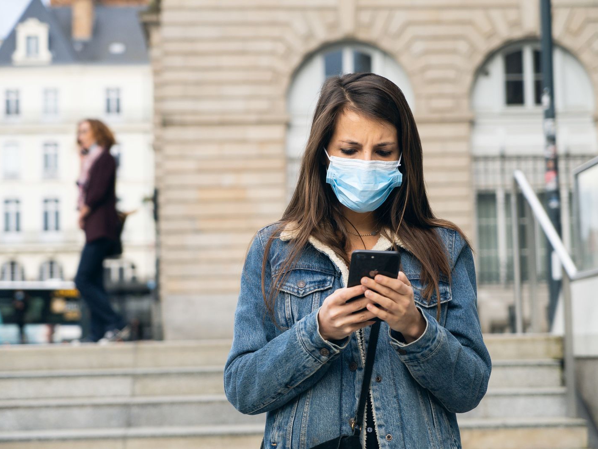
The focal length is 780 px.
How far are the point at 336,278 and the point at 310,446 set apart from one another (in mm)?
439

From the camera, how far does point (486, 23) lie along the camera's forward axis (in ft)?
50.1

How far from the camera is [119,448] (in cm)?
554

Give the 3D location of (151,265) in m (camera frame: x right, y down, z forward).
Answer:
(-9.89, 2.76, 52.51)

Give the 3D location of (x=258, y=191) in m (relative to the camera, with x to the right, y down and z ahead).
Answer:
(-0.76, -0.63, 14.89)

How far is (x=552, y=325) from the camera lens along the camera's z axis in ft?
24.3

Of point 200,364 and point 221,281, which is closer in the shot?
point 200,364

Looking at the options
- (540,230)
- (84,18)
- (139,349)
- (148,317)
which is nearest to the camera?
(139,349)

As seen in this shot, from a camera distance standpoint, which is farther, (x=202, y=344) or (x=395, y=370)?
(x=202, y=344)

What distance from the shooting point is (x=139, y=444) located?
5.53 meters

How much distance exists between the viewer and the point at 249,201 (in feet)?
48.8

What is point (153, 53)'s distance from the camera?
17.7 meters

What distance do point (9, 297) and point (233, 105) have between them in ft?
41.9

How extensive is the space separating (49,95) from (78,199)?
48205mm

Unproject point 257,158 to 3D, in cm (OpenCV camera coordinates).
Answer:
(-80, -126, 1497)

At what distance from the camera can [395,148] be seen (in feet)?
7.01

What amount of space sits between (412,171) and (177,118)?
13263 millimetres

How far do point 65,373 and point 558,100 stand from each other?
12146mm

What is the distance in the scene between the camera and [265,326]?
210 centimetres

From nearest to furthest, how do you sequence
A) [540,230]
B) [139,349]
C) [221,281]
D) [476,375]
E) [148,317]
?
[476,375]
[139,349]
[540,230]
[221,281]
[148,317]

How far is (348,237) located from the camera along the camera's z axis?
2.19m

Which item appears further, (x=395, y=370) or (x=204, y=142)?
(x=204, y=142)

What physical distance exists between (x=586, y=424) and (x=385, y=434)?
420cm
